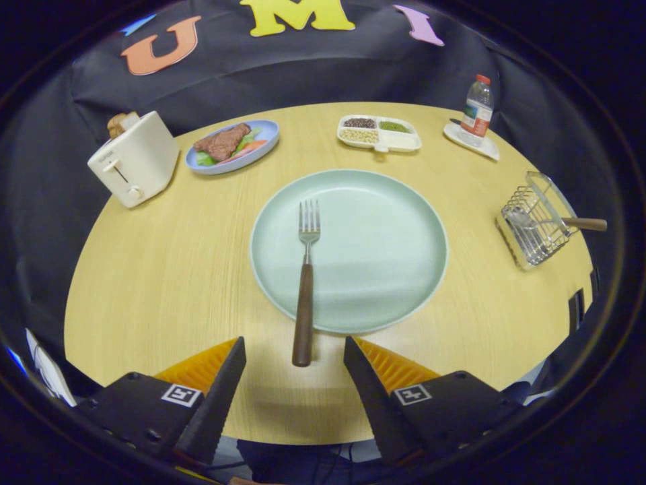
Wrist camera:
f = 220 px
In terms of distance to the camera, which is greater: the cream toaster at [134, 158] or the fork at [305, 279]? the cream toaster
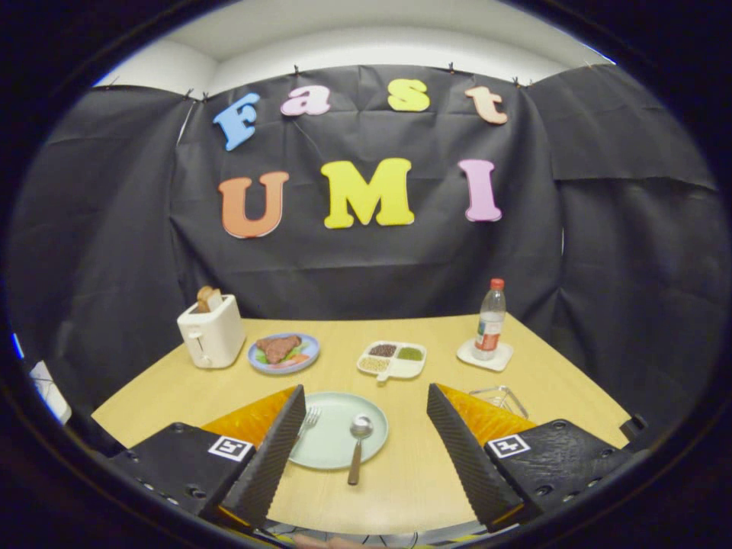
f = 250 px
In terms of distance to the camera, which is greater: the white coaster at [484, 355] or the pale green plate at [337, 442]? the white coaster
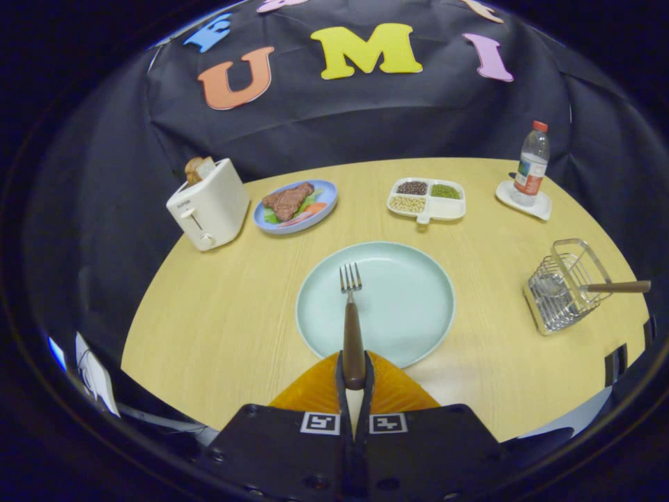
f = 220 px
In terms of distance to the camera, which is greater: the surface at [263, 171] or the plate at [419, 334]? the surface at [263, 171]
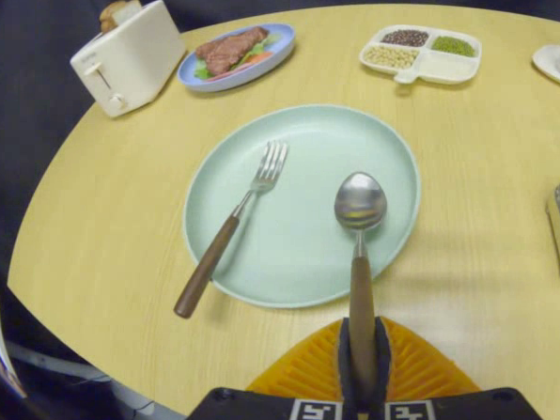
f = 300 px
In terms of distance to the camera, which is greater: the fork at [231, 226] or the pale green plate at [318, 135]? the pale green plate
